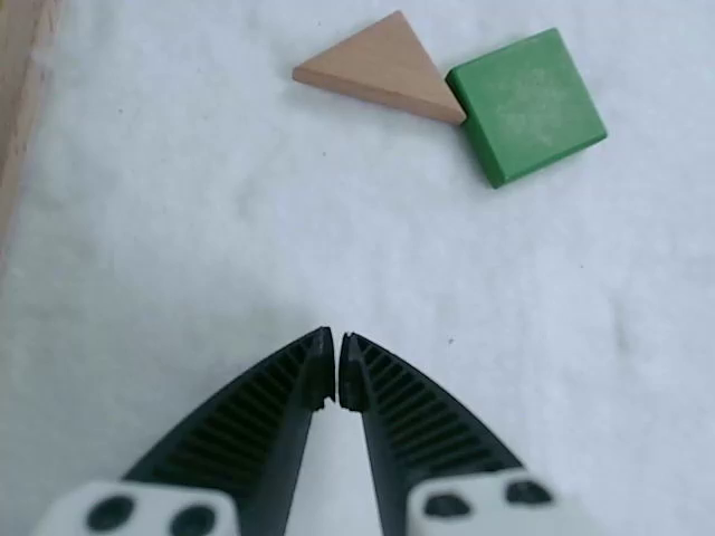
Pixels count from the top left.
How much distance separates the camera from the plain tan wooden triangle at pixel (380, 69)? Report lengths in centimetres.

13.5 centimetres.

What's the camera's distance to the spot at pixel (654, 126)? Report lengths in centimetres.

15.3 centimetres.

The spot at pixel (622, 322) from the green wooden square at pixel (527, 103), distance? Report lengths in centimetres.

6.9 centimetres.

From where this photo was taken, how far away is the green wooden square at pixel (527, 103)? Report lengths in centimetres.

14.0 centimetres.

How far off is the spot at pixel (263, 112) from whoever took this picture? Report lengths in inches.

5.4 inches.

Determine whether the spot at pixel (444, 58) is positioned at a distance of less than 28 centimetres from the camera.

Yes.

